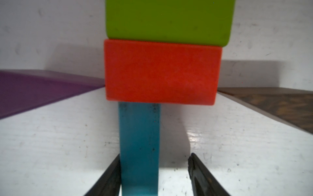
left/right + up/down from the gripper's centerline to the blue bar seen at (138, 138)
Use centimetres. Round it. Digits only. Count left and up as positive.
+1, +3
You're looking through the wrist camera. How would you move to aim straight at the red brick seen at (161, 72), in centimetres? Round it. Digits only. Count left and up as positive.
+0, +7
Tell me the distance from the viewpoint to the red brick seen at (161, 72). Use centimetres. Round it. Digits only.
6
